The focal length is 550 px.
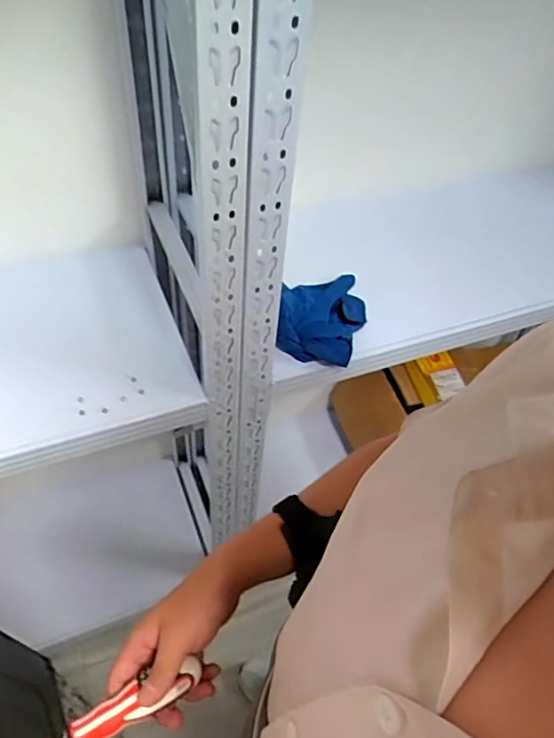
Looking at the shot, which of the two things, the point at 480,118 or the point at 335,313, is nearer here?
the point at 335,313

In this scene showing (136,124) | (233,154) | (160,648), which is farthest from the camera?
(136,124)

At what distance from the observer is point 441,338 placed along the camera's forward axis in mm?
953

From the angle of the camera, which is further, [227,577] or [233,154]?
[233,154]

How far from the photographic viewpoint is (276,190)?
1.955 ft

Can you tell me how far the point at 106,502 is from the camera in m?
1.606

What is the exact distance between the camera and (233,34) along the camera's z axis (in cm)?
46.5

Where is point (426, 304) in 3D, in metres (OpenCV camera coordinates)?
(0.412, -0.177, 1.505)

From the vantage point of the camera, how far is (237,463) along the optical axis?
3.323 ft

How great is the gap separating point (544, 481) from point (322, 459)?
1.742 m

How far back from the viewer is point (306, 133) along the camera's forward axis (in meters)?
0.922

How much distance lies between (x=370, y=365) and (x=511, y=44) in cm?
56.6

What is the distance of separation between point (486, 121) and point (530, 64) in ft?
0.422

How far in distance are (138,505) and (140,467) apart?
119mm

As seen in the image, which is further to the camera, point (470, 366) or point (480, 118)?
point (470, 366)

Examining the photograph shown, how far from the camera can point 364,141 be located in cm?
107.1

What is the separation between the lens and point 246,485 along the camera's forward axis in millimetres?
1096

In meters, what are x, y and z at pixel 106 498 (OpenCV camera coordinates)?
(-0.504, 0.383, 1.610)

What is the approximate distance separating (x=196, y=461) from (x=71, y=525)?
15.77 inches

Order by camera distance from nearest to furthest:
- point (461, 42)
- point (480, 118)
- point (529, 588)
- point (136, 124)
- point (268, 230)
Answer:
point (529, 588), point (268, 230), point (461, 42), point (136, 124), point (480, 118)

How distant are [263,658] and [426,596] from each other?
140.7cm

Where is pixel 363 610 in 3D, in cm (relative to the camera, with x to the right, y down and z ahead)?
(4.5, 12.5, 28.1)

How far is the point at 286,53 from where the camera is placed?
0.496m
